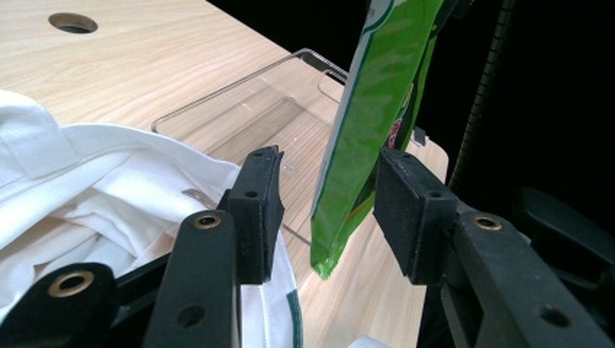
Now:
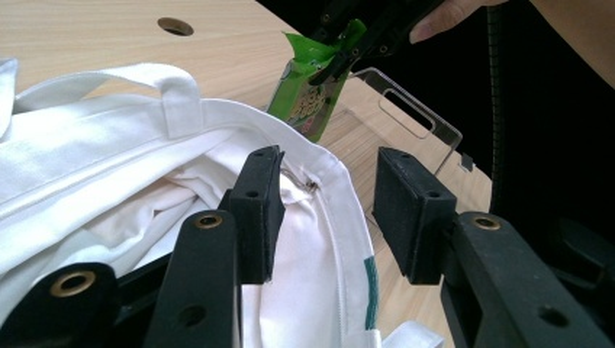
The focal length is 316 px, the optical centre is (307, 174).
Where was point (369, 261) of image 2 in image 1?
[291, 296]
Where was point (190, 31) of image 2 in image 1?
[94, 26]
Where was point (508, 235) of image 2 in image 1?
on the gripper
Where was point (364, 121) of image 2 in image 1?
[306, 107]
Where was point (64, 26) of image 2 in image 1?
out of view
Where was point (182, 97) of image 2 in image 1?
[29, 128]
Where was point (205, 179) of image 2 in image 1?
[102, 213]
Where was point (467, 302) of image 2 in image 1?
on the gripper
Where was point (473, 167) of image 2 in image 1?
[426, 140]
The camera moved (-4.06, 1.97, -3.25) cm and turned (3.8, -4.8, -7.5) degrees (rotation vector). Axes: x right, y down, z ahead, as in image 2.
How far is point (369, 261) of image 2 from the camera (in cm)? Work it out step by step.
Same point in image 1: (291, 296)
Lens distortion: small
With the camera's turn undone = (291, 296) rotated by (-3.8, 4.8, 7.5) degrees = (300, 319)
Disparity in x = 300 − 369 = -69 px
Pixels from centre = 300 − 307 = -7 px
Depth = (focal length × move right − pixels from centre × move ahead) / disparity = (316 × (-4.06) − (-7) × (-3.25)) / (-69) = (-1282.96 − 22.75) / (-69) = -1305.71 / (-69) = 18.9 cm
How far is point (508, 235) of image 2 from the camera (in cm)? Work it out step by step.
Same point in image 1: it moves with the camera, so can't triangulate
Depth ≈ 6.9 cm
